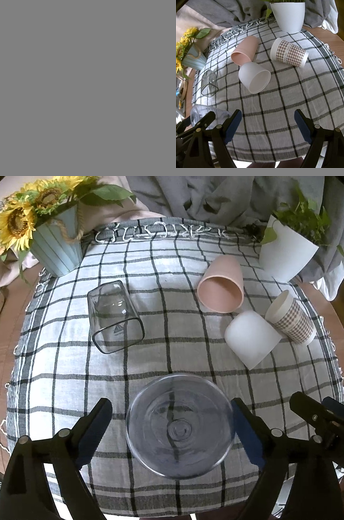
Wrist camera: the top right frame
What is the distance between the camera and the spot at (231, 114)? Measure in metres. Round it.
0.22 m.

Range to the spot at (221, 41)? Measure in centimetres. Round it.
42 cm.

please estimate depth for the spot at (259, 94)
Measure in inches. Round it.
9 in.

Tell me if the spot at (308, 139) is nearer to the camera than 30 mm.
No.

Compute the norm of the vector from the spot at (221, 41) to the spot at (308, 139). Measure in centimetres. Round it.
57 cm.

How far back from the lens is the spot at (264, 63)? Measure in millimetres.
252 mm.

